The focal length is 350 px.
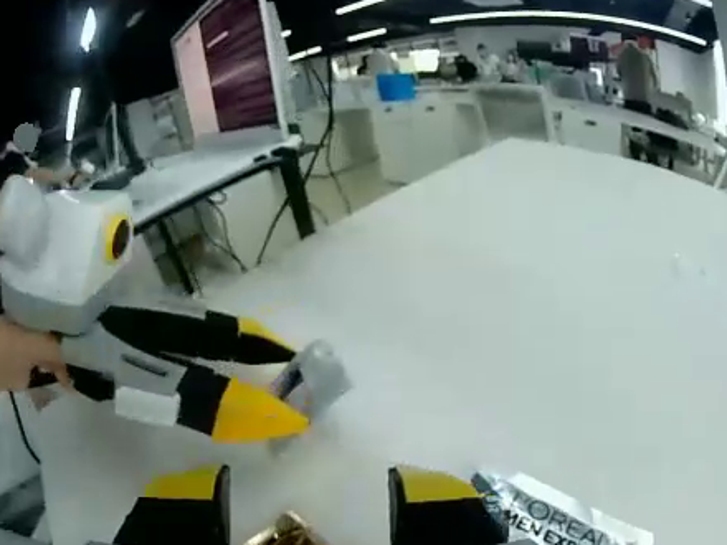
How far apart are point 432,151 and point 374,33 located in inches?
136.95

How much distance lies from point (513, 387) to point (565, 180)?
506 mm

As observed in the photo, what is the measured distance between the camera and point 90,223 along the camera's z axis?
0.126 m

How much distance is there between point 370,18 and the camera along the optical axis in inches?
172.08

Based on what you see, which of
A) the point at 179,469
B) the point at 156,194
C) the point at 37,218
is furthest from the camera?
the point at 156,194

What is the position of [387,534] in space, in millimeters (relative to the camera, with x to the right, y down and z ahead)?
(17, 128, 138)

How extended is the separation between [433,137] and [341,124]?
1.323 meters

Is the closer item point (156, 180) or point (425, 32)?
point (156, 180)

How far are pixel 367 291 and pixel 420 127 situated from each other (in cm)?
238.9

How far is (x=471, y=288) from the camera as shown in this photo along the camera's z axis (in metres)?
0.313

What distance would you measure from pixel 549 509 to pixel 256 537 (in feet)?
0.509

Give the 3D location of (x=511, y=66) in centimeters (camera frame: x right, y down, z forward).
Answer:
(217.2, -293.0, 403.0)

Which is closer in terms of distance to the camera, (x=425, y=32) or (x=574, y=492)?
(x=574, y=492)

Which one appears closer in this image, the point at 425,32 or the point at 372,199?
the point at 372,199

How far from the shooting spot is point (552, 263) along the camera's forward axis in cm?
33.0

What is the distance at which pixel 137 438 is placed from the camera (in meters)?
0.204

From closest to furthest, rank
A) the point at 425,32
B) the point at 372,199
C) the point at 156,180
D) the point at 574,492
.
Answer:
the point at 574,492, the point at 156,180, the point at 372,199, the point at 425,32

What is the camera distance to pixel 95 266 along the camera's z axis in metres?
0.130

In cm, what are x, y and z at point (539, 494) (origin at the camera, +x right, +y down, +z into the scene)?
(9.7, 11.0, 13.9)

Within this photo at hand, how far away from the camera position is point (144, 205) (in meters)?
0.318

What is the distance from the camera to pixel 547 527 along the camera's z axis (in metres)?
0.121

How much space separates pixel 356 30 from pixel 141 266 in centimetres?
486.4

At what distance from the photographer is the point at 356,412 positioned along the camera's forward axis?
212mm
